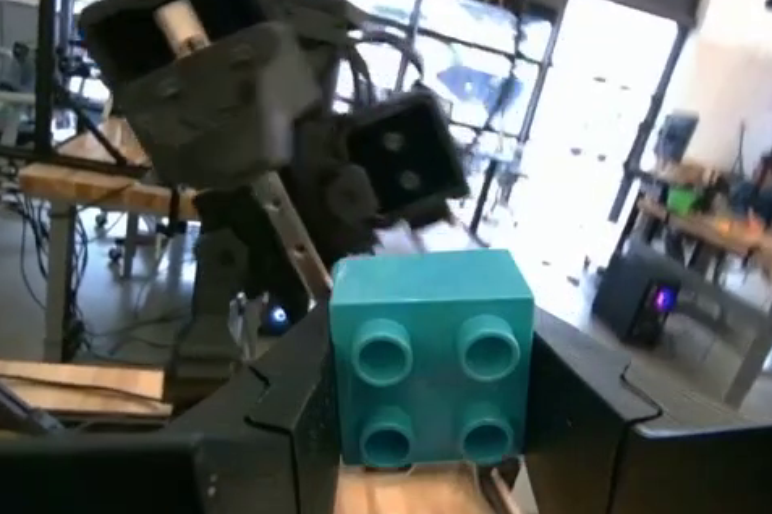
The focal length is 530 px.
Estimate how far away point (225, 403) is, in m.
0.06
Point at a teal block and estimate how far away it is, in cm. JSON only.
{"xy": [429, 311], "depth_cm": 8.1}
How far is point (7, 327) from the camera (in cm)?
201.2
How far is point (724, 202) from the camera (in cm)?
373.7
